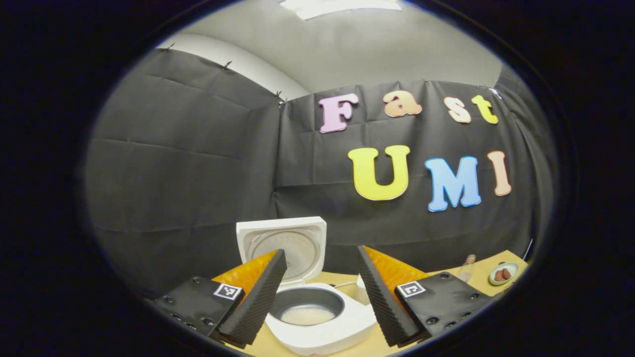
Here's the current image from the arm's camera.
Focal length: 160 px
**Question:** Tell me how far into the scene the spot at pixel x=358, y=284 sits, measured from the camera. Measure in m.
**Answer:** 0.416 meters

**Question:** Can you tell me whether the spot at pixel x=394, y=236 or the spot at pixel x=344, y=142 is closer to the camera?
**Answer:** The spot at pixel x=394, y=236

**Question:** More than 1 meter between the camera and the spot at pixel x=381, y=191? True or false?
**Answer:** False

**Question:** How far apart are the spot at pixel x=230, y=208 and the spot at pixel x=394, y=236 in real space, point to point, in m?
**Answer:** 0.910 meters

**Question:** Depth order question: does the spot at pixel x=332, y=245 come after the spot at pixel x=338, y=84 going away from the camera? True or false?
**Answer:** False

